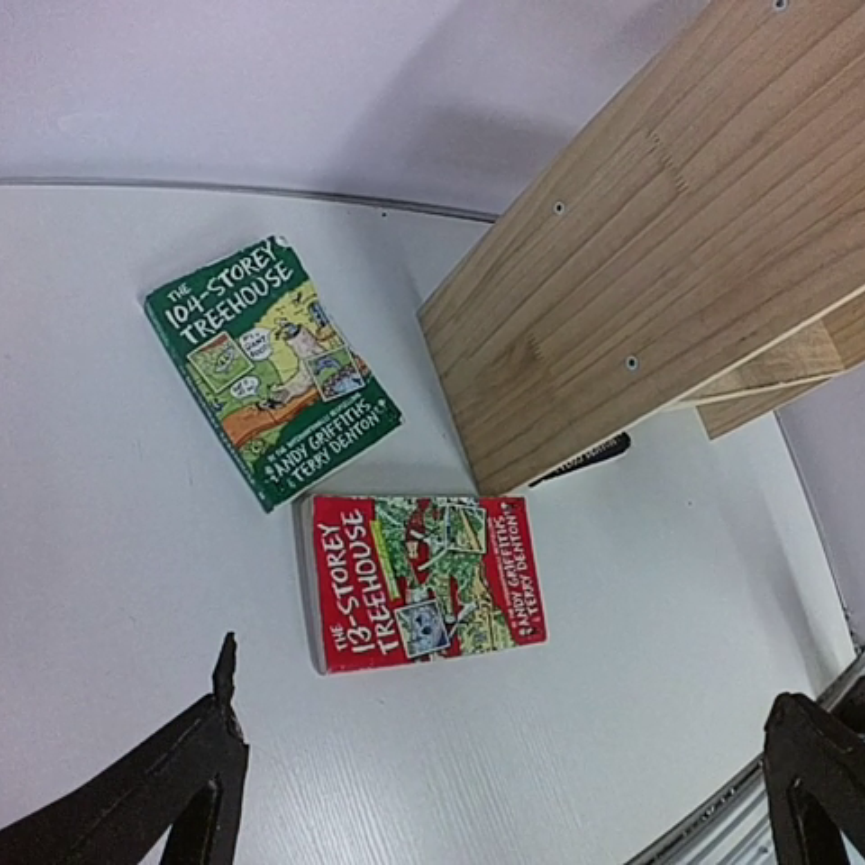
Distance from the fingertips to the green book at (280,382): 0.41 metres.
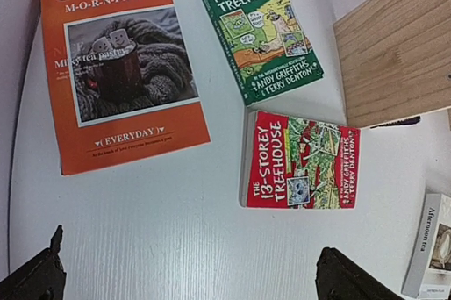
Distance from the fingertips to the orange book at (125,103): 0.27 metres.
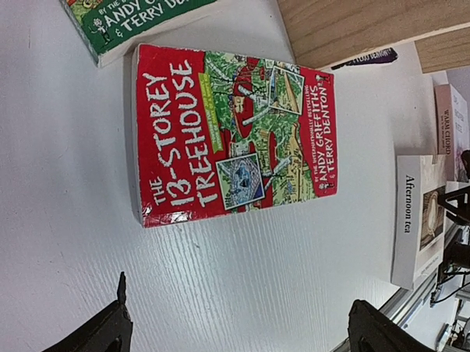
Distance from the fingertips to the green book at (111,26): 0.19 metres.
